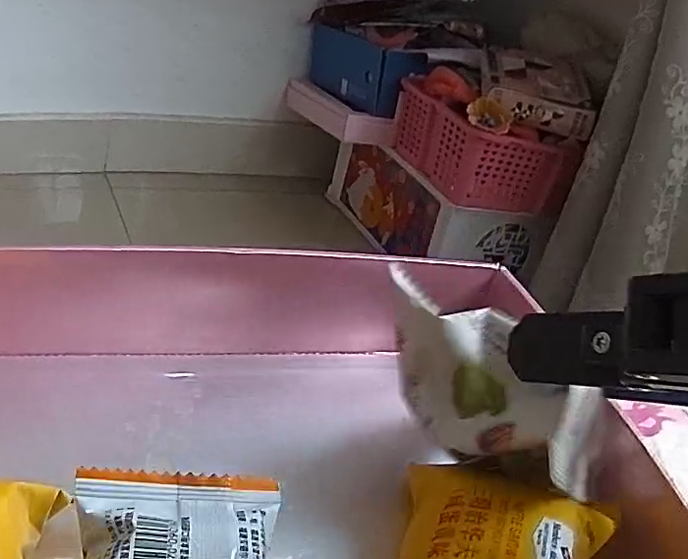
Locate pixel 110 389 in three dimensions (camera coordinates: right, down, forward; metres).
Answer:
(-0.079, 0.037, 0.239)

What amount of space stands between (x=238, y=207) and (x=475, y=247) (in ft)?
1.201

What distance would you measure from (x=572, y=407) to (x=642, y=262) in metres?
0.720

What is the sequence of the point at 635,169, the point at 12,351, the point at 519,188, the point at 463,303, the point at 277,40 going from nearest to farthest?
the point at 12,351 < the point at 463,303 < the point at 635,169 < the point at 519,188 < the point at 277,40

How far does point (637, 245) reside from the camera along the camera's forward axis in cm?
82.9

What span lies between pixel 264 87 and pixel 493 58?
405mm

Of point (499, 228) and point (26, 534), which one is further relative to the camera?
point (499, 228)

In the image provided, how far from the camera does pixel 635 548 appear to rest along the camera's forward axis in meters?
0.213

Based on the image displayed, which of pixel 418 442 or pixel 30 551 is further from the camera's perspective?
pixel 418 442

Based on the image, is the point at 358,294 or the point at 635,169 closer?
the point at 358,294

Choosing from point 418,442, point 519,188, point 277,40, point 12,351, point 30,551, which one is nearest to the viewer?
point 30,551

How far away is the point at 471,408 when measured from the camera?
0.651 feet

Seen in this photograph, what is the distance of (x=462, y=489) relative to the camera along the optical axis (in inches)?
7.61

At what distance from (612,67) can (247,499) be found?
0.934 meters

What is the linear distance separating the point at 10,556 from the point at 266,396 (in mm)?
130

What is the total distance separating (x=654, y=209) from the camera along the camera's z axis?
80.8 cm

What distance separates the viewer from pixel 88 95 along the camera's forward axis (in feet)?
3.448

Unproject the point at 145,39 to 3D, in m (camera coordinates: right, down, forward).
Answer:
(-0.279, -0.370, 1.041)

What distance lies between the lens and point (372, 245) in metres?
1.128

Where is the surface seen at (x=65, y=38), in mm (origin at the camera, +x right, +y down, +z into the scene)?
(-386, -369, 987)

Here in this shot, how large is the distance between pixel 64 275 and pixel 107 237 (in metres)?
0.755

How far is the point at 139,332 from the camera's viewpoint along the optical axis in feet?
0.828

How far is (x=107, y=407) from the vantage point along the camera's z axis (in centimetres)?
23.2
